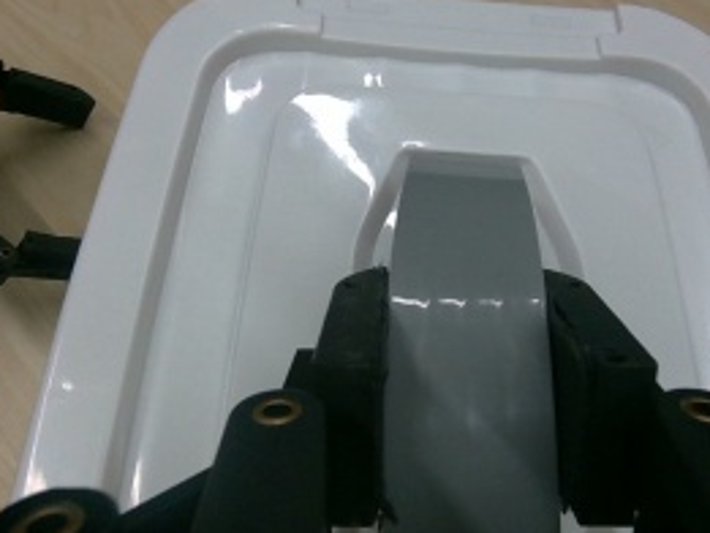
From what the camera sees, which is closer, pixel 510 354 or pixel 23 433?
pixel 510 354

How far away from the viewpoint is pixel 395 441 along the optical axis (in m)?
0.08

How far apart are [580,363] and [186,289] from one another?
3.83 inches

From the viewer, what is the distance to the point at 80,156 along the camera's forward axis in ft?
1.09

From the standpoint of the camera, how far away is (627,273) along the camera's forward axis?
14.9 centimetres

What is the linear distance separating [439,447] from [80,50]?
0.37 m

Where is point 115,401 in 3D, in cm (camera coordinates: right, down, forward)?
(-4.4, 2.5, 11.1)

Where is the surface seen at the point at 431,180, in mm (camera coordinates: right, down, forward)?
(17, -19, 129)

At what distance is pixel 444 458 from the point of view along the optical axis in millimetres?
81

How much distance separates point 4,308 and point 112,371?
0.698ft

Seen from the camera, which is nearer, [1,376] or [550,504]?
[550,504]

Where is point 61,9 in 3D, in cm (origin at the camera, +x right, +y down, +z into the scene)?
(-18.1, -15.9, 38.3)

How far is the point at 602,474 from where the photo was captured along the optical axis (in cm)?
7.5

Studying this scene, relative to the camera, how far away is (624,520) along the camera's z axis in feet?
0.25

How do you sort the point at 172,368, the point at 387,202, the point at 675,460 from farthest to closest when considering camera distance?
the point at 387,202
the point at 172,368
the point at 675,460

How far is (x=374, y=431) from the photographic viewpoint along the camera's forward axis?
0.251 feet

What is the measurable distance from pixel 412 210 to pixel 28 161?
0.952 feet

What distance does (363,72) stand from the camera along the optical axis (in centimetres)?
17.6

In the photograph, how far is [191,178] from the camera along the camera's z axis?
6.49 inches

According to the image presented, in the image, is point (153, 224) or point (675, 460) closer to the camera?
point (675, 460)

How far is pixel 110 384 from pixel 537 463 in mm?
79

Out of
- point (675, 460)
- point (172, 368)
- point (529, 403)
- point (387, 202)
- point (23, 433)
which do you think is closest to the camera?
point (675, 460)

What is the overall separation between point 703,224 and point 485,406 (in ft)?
0.36
